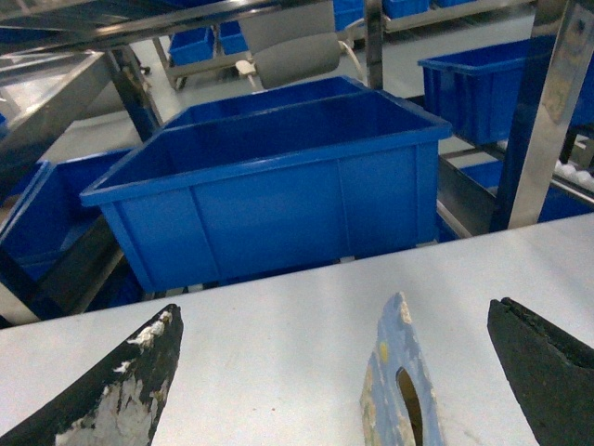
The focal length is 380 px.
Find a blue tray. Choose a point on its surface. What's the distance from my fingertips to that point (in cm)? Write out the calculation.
Where the fingertips would meet: at (339, 315), depth ≈ 10.0 cm
Blue tray: at (322, 180), depth ≈ 47.0 cm
Ahead = object depth − fingertip depth = 47.0 − 10.0 = 37.0 cm
Right of the fingertips ≈ 1.1 cm
Down from the fingertips ≈ -8.6 cm
Distance = √(ahead² + right² + down²) = √(37.0² + 1.1² + (-8.6)²) = 38.0 cm
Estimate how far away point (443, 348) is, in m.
0.36
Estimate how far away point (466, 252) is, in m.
0.44
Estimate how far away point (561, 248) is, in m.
0.42
